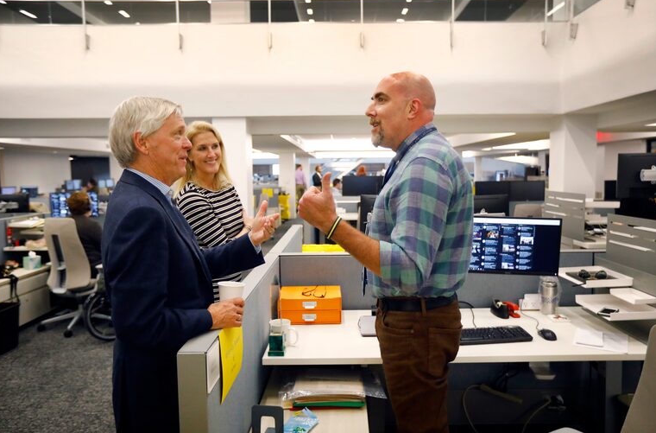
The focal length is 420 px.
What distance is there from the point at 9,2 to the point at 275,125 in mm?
3012

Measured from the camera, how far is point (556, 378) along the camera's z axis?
2.26m

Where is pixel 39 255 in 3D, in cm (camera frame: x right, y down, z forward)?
(-292, 39, 430)

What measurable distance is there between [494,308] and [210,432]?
5.08 ft

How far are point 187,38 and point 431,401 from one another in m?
4.54

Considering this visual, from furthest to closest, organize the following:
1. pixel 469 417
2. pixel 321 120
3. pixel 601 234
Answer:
pixel 321 120, pixel 601 234, pixel 469 417

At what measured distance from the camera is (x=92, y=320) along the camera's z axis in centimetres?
387

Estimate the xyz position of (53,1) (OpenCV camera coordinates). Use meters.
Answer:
(-2.87, -2.24, 4.41)

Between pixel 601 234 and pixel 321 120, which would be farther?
pixel 321 120

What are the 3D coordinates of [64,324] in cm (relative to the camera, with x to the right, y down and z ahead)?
(-242, 99, 391)

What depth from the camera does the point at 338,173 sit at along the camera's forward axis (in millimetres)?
21507

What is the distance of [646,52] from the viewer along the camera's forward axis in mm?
3211

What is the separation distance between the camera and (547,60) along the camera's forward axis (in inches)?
176

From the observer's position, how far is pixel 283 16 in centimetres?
453

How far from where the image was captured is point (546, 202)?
3.22 meters

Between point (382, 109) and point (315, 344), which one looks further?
point (315, 344)

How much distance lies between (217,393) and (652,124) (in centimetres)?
711

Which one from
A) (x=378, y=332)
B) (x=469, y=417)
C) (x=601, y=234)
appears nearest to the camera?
(x=378, y=332)

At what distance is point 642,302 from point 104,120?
213 inches

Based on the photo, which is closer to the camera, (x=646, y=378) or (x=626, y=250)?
(x=646, y=378)

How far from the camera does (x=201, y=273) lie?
3.44 feet

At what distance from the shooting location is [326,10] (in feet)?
14.8

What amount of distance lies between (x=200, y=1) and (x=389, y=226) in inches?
172
